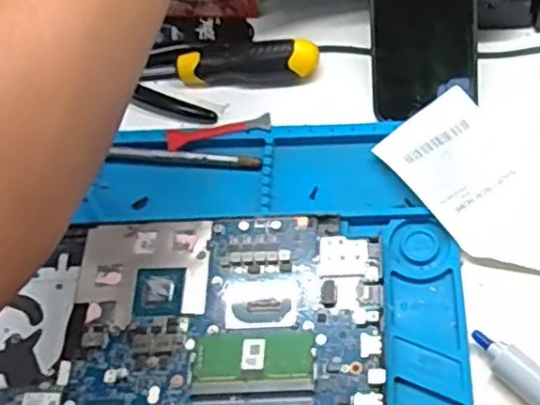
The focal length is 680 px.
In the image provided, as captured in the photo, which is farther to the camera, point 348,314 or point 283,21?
point 283,21

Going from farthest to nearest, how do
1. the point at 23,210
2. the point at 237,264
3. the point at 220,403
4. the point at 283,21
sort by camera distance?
the point at 283,21 > the point at 237,264 > the point at 220,403 > the point at 23,210

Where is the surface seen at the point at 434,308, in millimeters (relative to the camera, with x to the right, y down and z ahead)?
(101, 66, 407)

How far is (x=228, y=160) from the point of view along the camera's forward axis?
0.486 metres

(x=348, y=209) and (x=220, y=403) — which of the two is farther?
(x=348, y=209)

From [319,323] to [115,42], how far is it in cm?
18.7

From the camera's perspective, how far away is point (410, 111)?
0.471 meters

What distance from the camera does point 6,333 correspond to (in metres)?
0.434

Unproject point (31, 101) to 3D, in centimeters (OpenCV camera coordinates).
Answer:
(-10.2, -4.3, 31.8)

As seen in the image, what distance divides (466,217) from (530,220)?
43mm

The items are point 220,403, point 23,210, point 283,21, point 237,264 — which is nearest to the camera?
point 23,210

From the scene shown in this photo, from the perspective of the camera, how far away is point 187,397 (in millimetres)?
392

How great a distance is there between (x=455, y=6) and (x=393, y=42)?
4.9cm

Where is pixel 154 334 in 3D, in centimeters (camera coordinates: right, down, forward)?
(-6.7, 7.8, 41.4)

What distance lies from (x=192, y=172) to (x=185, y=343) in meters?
0.130

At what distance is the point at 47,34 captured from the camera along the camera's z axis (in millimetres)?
325

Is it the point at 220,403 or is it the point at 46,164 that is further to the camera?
the point at 220,403

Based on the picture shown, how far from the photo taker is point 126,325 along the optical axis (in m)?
0.420

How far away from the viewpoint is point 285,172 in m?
0.474

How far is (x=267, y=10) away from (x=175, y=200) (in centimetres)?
19.4

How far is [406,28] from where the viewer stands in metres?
0.468

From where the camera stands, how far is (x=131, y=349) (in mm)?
413

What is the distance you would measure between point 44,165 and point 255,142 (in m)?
0.187
